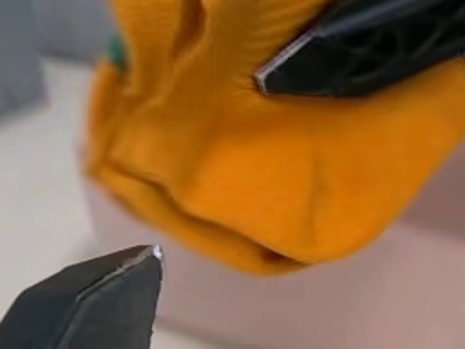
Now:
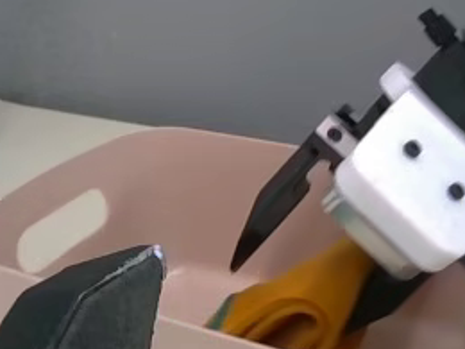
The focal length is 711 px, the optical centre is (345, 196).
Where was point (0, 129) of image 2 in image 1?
[55, 83]
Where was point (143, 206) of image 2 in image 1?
hidden
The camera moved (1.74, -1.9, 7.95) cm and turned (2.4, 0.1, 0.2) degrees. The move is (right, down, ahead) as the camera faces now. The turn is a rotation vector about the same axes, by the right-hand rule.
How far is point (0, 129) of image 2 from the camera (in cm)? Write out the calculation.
In image 1: (55, 83)
Lens distortion: small
Corrected for the turn = (55, 83) rotated by (-2.4, -0.1, -0.2) degrees = (55, 114)
Parallax in x = 55 − 0 = 55 px
Pixels from centre = 55 − 345 = -290 px
Depth = (focal length × move right − pixels from centre × move ahead) ÷ parallax = (711 × 1.74 − (-290) × 7.95) ÷ 55 = (1237.14 − (-2305.5)) ÷ 55 = 3542.64 ÷ 55 = 64.4 cm
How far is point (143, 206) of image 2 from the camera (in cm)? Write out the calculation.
In image 1: hidden, so can't triangulate
Depth by eye ≈ 40.4 cm
